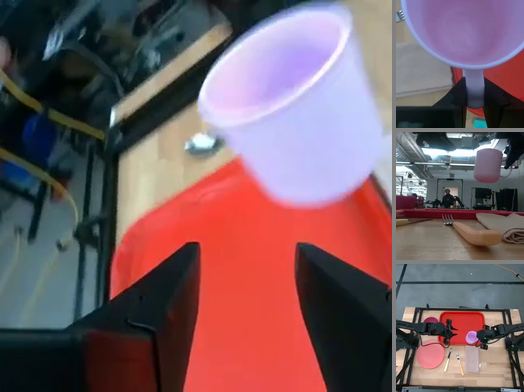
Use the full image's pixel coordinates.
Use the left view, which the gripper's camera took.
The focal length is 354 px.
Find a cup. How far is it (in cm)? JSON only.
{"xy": [295, 109], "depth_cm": 16.9}
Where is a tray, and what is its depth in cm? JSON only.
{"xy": [261, 284], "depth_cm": 36.6}
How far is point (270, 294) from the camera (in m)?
0.355
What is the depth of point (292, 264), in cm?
35.6
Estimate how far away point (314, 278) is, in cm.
9.1
